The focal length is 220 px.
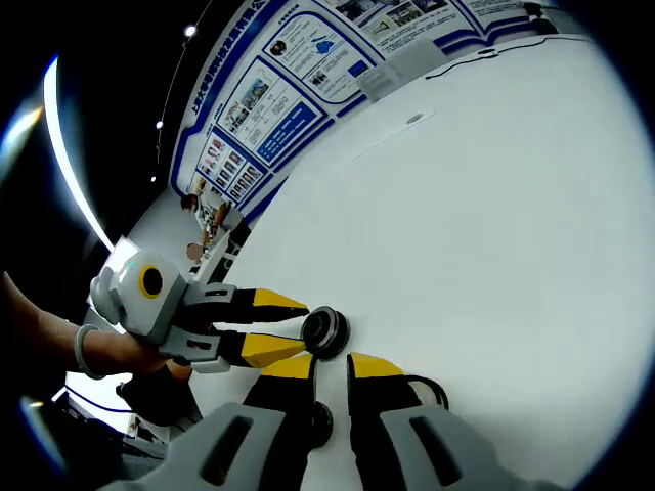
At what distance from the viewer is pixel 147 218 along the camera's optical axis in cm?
333.5

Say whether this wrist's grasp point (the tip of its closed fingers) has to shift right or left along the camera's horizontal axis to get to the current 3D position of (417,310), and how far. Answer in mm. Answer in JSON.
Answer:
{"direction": "right", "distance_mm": 54}

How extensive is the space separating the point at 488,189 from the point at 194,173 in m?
4.222

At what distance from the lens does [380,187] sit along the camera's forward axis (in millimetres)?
278

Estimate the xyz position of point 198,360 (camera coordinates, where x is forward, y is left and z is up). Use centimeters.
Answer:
(13.1, 10.4, -8.4)

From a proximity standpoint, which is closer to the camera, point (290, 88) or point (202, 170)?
point (290, 88)

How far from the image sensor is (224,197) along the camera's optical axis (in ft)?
11.440

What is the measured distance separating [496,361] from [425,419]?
0.065 m

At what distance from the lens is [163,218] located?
3.555 meters

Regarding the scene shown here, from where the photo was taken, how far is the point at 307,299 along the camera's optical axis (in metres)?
0.241

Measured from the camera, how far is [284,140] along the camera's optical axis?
2.325 m

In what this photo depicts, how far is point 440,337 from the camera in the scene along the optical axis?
0.112 meters

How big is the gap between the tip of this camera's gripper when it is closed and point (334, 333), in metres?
0.031

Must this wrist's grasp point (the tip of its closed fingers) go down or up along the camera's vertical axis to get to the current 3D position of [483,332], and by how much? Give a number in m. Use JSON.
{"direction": "up", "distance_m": 0.018}

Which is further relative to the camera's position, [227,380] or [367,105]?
[367,105]

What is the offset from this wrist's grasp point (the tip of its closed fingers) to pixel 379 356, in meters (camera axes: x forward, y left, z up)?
(0.009, -0.028, -0.009)

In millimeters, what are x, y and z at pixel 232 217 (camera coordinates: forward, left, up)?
(2304, 1142, 414)

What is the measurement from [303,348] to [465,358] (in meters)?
0.113

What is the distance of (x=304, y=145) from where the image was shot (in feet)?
7.663

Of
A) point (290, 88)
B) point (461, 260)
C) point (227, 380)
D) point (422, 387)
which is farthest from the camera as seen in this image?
point (290, 88)

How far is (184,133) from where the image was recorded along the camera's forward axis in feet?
8.072

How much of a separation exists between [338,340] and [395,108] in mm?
619

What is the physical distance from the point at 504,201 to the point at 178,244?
485.0 cm

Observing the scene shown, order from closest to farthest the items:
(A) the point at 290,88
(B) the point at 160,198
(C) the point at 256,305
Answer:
(C) the point at 256,305
(A) the point at 290,88
(B) the point at 160,198

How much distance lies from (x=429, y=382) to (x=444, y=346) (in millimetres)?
23

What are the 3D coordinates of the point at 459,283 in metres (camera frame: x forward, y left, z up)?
(0.123, -0.083, -0.020)

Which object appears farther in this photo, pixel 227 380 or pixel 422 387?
pixel 227 380
